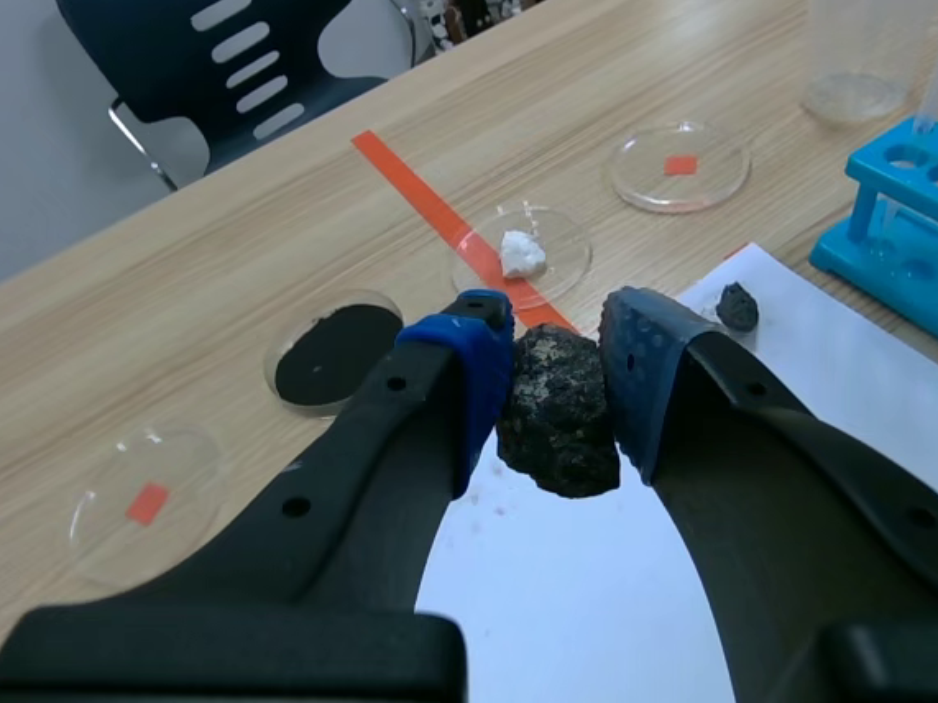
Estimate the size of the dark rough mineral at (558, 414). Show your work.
Actual size ~ 3.8 cm
Edge pixels: (558, 327), (558, 493)
Size in pixels = 493 - 327 = 166 px
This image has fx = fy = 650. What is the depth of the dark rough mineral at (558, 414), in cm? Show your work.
Distance from the camera = focal length * actual size / size in pixels = 650 * 3.8 / 166 = 14.9 cm
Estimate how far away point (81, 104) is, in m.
0.960
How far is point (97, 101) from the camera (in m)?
0.972
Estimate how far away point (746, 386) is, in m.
0.101
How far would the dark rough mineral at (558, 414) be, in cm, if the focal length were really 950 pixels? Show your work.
Distance from the camera = focal length * actual size / size in pixels = 950 * 3.8 / 166 = 21.7 cm
